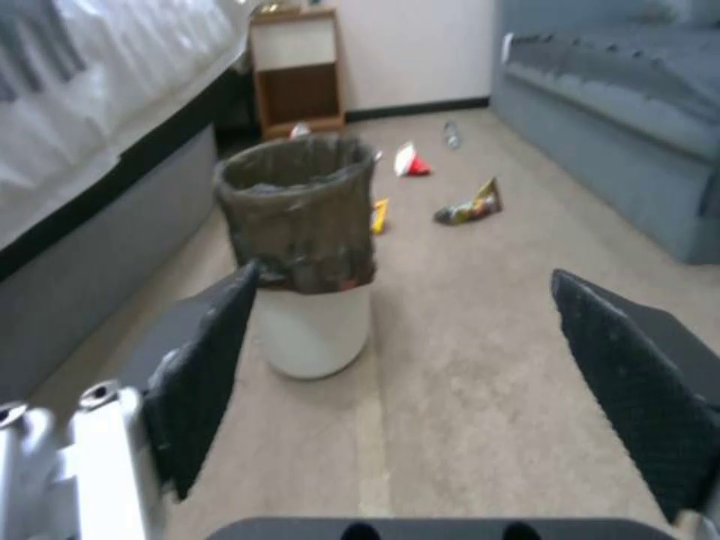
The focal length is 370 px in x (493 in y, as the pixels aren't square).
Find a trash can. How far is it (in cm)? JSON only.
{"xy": [296, 199], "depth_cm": 46.5}
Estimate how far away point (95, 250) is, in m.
0.745
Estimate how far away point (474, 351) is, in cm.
61.9
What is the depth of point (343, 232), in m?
0.509
